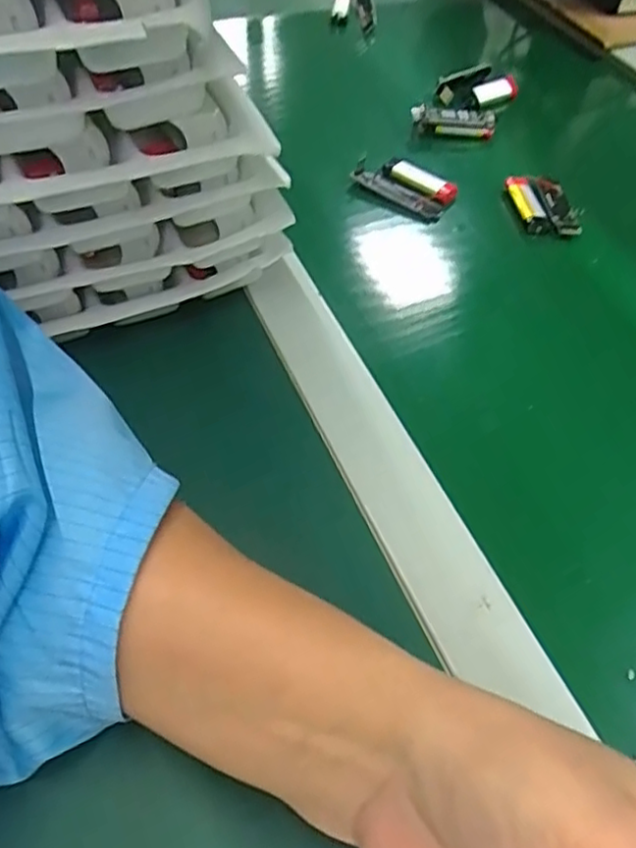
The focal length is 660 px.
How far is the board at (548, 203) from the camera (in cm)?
46.7
